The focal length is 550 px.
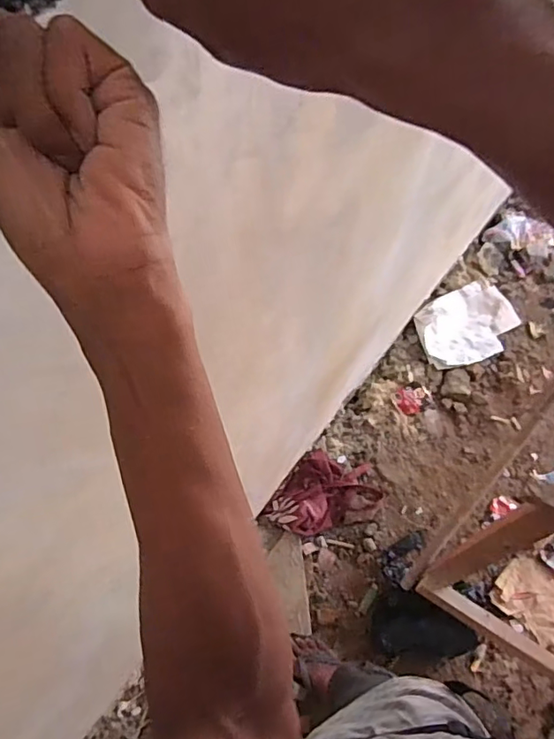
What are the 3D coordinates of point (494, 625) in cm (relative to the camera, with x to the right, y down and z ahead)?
(47.9, 56.9, 117.0)

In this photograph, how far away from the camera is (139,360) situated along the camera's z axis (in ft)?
0.77

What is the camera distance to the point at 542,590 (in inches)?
53.46

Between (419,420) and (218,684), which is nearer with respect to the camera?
(218,684)

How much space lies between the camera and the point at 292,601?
4.218 feet

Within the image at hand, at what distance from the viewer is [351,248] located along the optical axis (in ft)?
2.73

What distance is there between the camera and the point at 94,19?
0.972ft

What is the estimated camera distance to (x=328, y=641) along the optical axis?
4.261ft

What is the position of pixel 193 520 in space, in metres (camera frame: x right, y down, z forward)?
(-0.040, 0.073, 0.252)

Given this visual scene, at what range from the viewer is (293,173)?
56.5cm

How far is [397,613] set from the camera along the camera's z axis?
4.212 ft

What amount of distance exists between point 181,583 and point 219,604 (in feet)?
0.07

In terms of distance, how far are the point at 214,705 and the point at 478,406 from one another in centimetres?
142.6

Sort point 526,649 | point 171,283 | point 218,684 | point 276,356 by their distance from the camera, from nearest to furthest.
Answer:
point 171,283, point 218,684, point 276,356, point 526,649

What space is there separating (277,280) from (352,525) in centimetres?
92.0

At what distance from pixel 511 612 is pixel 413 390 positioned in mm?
624

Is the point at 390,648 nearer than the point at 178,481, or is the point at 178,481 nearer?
the point at 178,481

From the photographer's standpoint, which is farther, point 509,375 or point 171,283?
point 509,375

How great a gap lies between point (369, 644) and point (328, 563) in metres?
0.22

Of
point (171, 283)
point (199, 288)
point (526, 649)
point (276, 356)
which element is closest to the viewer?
point (171, 283)

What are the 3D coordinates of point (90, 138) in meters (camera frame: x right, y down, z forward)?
(-0.072, -0.086, 0.222)

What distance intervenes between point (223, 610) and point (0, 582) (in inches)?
14.18

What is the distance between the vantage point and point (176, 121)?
38.1 cm
